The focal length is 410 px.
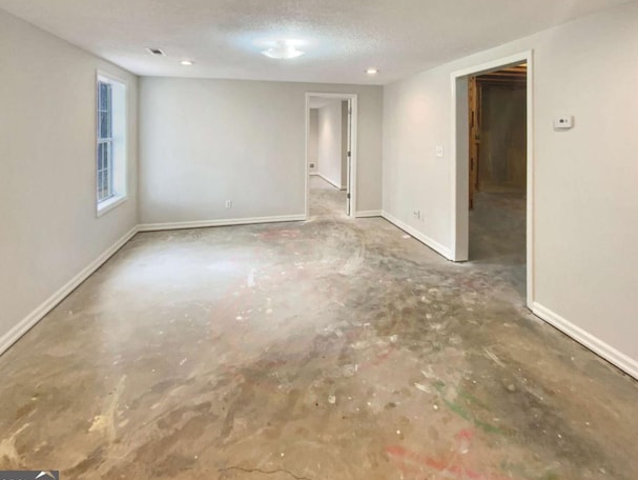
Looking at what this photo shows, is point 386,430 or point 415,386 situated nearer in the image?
point 386,430

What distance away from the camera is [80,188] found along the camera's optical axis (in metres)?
4.04

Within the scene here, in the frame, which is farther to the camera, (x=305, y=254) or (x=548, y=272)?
(x=305, y=254)

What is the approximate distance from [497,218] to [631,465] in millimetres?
5724

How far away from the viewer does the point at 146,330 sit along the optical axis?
9.93ft

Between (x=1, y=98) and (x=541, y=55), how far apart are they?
154 inches

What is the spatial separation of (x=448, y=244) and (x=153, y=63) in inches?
163

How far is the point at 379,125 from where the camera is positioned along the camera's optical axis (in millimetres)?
7109

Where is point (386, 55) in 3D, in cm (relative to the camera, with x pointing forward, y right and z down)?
(433, 71, -195)

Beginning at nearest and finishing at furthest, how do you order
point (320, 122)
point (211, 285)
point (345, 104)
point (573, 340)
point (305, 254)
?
point (573, 340)
point (211, 285)
point (305, 254)
point (345, 104)
point (320, 122)

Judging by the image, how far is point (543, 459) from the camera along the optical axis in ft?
5.88

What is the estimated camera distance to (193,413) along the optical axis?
209cm

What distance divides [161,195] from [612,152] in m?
5.68

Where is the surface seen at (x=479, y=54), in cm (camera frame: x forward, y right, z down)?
(408, 160, -185)

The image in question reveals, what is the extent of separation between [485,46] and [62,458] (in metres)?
4.35

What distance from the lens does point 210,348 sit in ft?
9.05

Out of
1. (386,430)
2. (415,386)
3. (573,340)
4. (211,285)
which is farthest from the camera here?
(211,285)

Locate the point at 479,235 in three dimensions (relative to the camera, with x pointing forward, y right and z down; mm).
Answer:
(6095, 2395, -70)

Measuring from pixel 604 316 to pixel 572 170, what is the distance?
3.41 feet

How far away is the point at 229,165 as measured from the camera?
21.5 feet

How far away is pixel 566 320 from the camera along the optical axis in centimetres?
304

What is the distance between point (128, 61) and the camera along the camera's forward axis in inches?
188

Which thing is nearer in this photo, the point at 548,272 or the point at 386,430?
the point at 386,430
